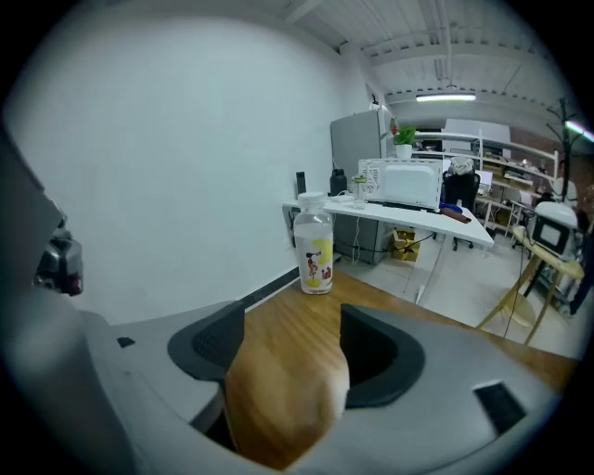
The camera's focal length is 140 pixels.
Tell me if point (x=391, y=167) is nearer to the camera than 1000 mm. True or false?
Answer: true
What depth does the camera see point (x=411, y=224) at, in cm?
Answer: 48.7 cm or so.
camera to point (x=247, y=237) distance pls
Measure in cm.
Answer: It's about 96.7 cm away.
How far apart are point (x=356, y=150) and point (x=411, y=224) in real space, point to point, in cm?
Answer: Approximately 96.2 cm.
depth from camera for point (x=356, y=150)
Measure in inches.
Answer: Maybe 43.7 in.
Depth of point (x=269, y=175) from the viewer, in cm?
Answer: 95.7 cm or so.
